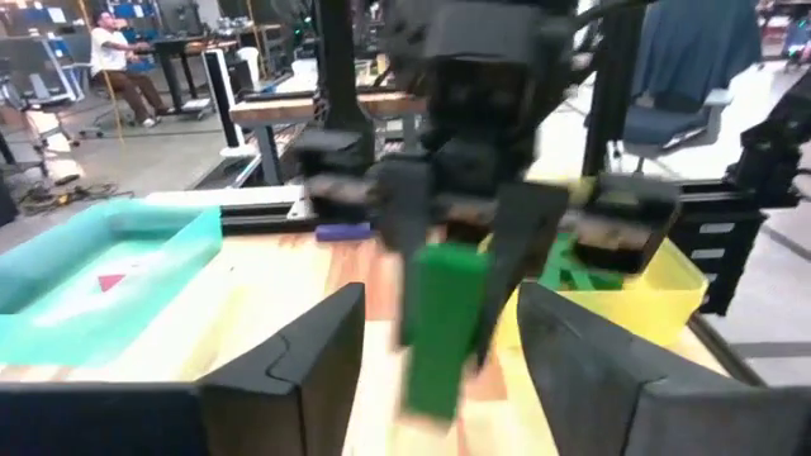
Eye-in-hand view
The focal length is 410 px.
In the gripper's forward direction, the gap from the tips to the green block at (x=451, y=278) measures 0.026 meters.
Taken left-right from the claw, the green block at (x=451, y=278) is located 0.004 meters to the right.
